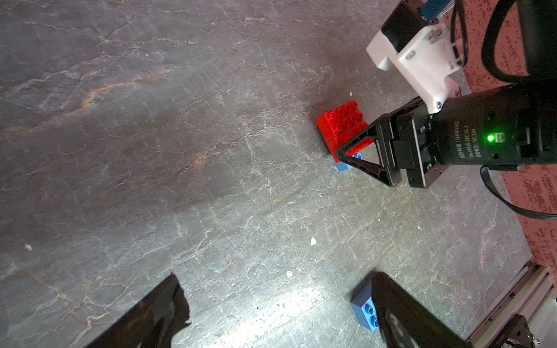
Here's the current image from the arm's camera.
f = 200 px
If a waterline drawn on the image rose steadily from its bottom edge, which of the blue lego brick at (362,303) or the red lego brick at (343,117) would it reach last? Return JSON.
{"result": "the red lego brick"}

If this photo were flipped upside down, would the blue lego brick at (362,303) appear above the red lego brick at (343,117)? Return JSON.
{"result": "yes"}

